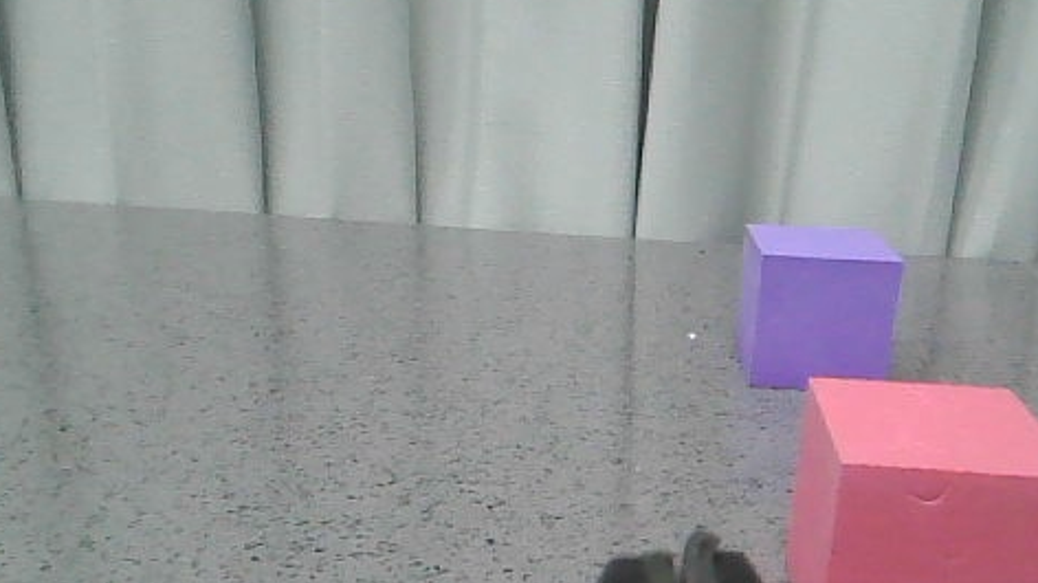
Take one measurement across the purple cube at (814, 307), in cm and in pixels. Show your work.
True size ≈ 6.6 cm
Edge pixels: (743, 304), (896, 312)
Size in pixels = √((896 − 743)² + (312 − 304)²) = 153 px
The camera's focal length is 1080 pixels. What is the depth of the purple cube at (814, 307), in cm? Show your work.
Distance from the camera = focal length × true size / size in pixels = 1080 × 6.6 / 153 = 46.6 cm
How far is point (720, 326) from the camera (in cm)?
54.8
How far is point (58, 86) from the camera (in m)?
0.662
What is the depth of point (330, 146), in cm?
67.3
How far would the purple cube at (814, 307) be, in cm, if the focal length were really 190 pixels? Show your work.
Distance from the camera = focal length × true size / size in pixels = 190 × 6.6 / 153 = 8.2 cm
